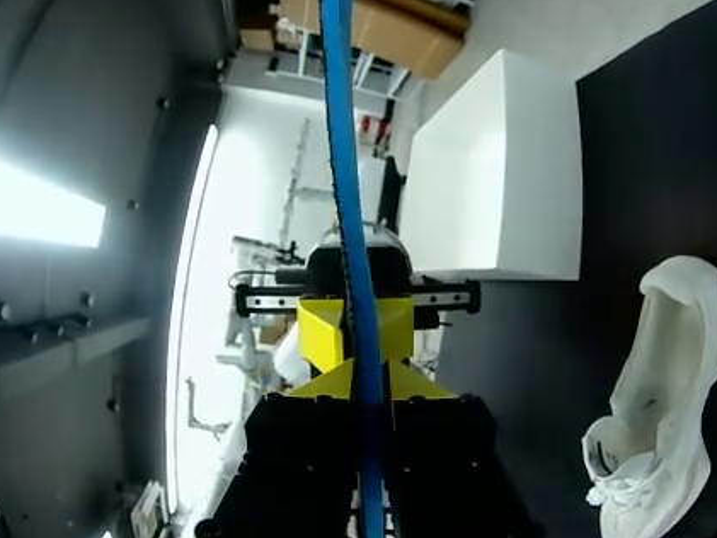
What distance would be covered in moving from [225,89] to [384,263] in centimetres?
544.4

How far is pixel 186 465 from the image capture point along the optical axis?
4542 millimetres

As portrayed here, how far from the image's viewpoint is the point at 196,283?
182.35 inches

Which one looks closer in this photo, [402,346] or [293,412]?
[293,412]

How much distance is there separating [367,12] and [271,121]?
2477 mm

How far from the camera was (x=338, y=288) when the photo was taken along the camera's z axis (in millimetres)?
212

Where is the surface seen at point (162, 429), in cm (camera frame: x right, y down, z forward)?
(-300.2, 253.9, 457.3)

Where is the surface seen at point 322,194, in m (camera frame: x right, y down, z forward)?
(-0.416, -0.849, 4.086)

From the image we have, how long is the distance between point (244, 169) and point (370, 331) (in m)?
5.028

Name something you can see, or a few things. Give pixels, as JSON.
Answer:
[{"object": "insole", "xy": [336, 53]}]

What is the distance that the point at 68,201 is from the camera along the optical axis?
156.9 cm

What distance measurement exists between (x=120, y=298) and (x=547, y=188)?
5148mm

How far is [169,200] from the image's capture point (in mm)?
4497

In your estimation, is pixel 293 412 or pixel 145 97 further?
pixel 145 97

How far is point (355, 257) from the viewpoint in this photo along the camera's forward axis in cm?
9.8

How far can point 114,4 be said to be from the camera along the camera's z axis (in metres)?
2.108

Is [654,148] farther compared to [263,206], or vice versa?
[263,206]

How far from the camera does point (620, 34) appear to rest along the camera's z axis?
1.003 meters
